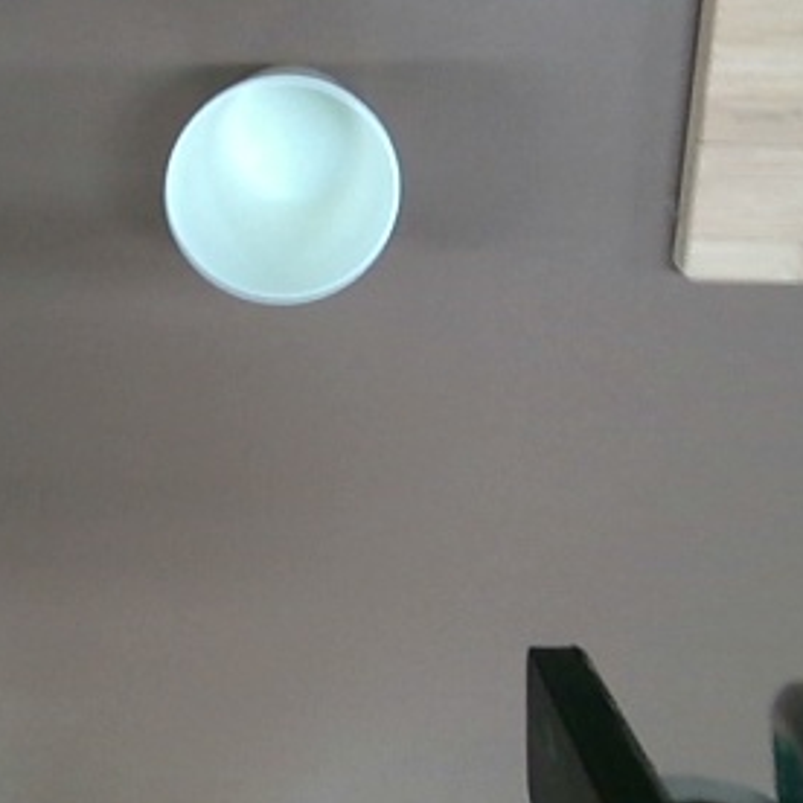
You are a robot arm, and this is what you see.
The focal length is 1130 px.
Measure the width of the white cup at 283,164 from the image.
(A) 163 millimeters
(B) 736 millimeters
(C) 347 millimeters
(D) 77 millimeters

D

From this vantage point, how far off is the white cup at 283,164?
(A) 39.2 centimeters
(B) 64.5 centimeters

A

